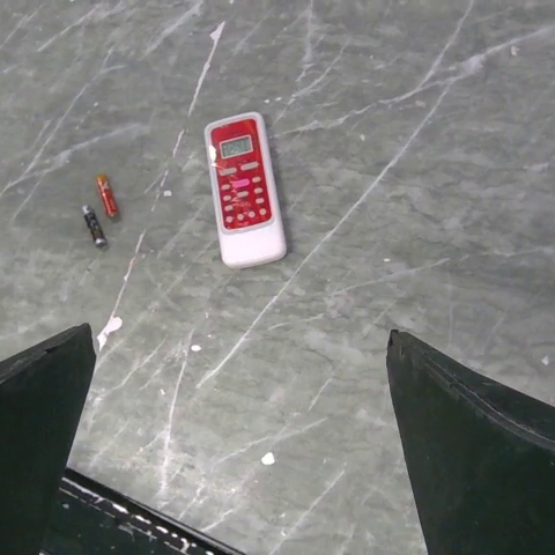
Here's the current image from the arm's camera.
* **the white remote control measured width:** 53 mm
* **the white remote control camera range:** 433 mm
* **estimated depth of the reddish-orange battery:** 462 mm
